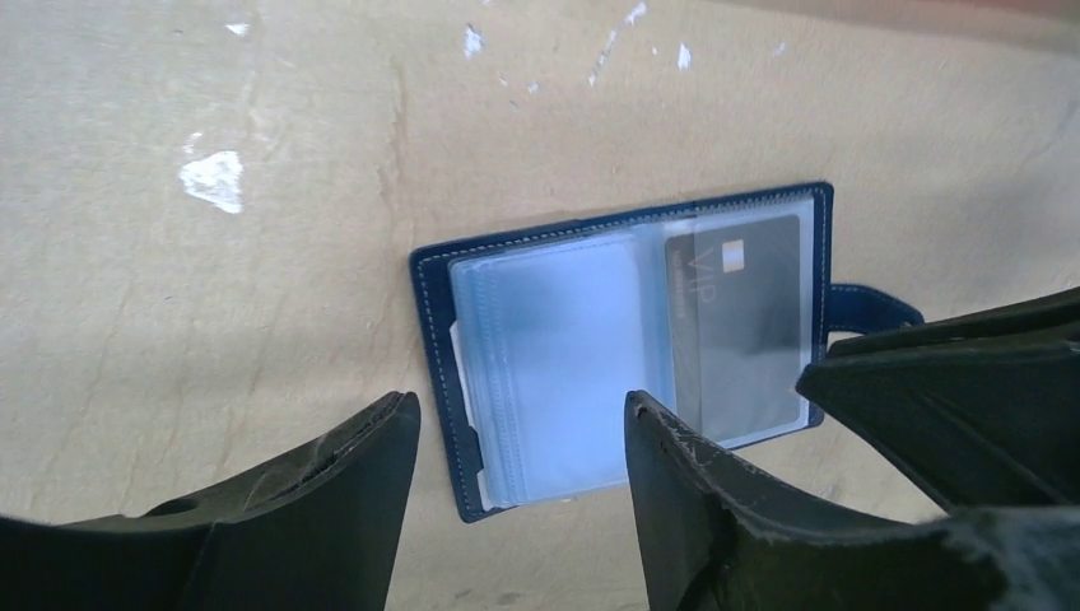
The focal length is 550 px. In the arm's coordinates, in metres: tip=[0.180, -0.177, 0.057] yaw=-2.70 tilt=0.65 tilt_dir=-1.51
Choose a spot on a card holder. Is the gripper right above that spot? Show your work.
Card holder: at (665, 299)
Spot straight below the gripper: (489, 354)
Gap right in the picture ≈ 0.063 m
Gap up in the picture ≈ 0.017 m
Picture right, in the arm's axes = (cos(yaw), sin(yaw)) = (cos(-2.70), sin(-2.70)) = (-0.904, -0.427)
Picture up, in the arm's axes = (-sin(yaw), cos(yaw)) = (0.427, -0.904)
Move = gap right · picture right + gap up · picture up = 0.063 · (-0.904, -0.427) + 0.017 · (0.427, -0.904) = (-0.050, -0.042) m
Target = tip + move = (0.180, -0.177) + (-0.050, -0.042) = (0.130, -0.219) m
Distance to move = √((-0.050)² + (-0.042)²) = 0.065 m
Lined up (within 0.02 m)? 0.065 ≥ 0.02, so no
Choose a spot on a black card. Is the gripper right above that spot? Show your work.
Black card: at (732, 264)
Spot straight below the gripper: (489, 354)
Gap right in the picture ≈ 0.090 m
Gap up in the picture ≈ 0.029 m
Picture right, in the arm's axes = (cos(yaw), sin(yaw)) = (cos(-2.70), sin(-2.70)) = (-0.904, -0.427)
Picture up, in the arm's axes = (-sin(yaw), cos(yaw)) = (0.427, -0.904)
Move = gap right · picture right + gap up · picture up = 0.090 · (-0.904, -0.427) + 0.029 · (0.427, -0.904) = (-0.069, -0.065) m
Target = tip + move = (0.180, -0.177) + (-0.069, -0.065) = (0.111, -0.242) m
Distance to move = √((-0.069)² + (-0.065)²) = 0.095 m
Lined up (within 0.02 m)? 0.095 ≥ 0.02, so no
